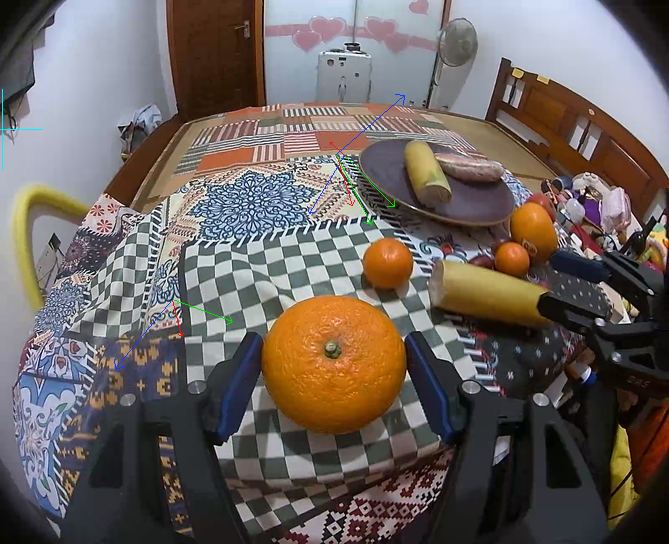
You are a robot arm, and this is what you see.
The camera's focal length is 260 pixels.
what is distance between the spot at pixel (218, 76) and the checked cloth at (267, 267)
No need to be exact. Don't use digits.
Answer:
One hundred six inches
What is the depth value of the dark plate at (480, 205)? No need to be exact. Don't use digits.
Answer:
Ten inches
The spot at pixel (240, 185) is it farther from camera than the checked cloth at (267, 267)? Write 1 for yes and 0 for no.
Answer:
1
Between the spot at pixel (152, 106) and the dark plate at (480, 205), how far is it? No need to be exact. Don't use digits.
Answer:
Eighty inches
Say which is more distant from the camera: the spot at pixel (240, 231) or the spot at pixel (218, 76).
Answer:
The spot at pixel (218, 76)
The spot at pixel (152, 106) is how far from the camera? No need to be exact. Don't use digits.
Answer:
Forty-seven inches
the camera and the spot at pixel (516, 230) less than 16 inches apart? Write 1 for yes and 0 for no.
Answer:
1
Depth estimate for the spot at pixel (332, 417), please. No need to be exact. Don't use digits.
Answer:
Three inches
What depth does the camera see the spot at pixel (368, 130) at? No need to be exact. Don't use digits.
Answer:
Thirty-four inches
